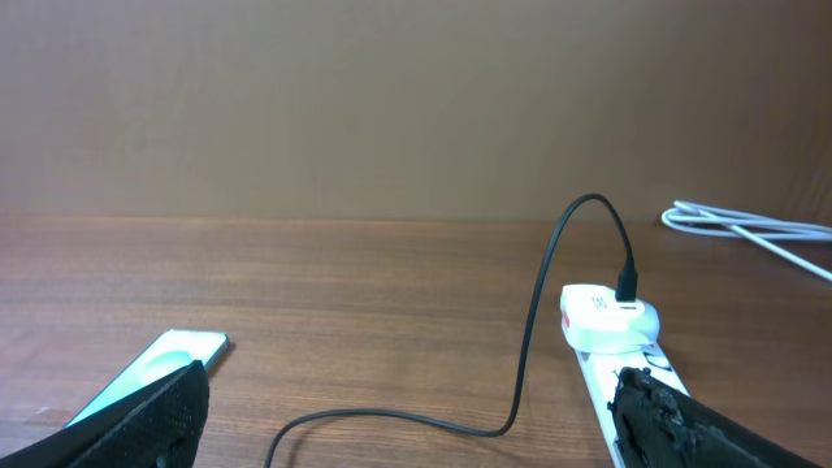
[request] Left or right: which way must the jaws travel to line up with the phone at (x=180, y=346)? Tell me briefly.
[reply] Aligning the TCP with the phone at (x=180, y=346) requires a shift to the left.
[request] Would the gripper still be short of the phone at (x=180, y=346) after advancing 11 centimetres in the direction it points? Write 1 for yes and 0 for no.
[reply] 1
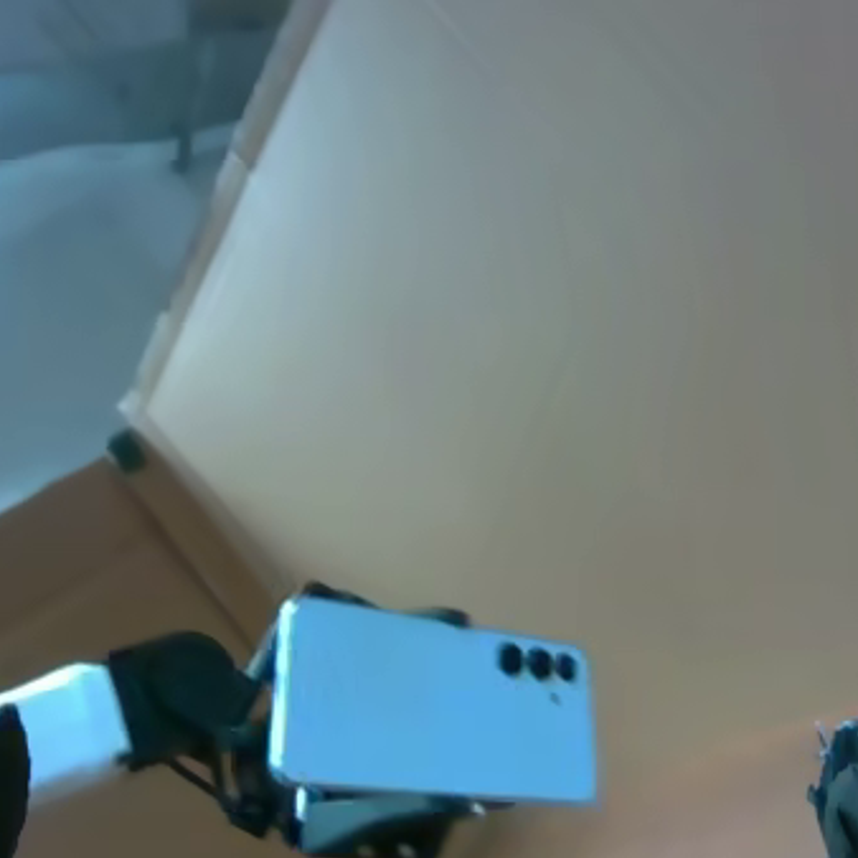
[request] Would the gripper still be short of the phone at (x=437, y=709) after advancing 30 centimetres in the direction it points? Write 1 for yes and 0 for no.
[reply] 0
